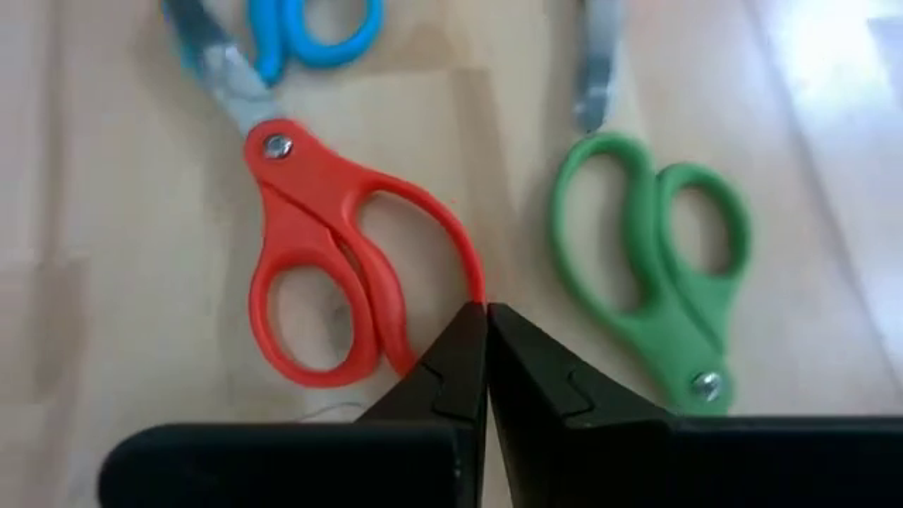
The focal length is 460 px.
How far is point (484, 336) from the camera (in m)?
0.087
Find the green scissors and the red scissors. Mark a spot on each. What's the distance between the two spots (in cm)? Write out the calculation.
Green scissors: at (675, 329), depth ≈ 11.4 cm
Red scissors: at (315, 184), depth ≈ 11.7 cm
Offset in the image plane ≈ 9.8 cm
Depth offset = 11.7 - 11.4 = 0.3 cm
Straight-line distance = √(offset in the image plane² + depth offset²) = √(9.8² + 0.3²) = 9.8 cm
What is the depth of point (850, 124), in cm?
13.9
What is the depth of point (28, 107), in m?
0.123
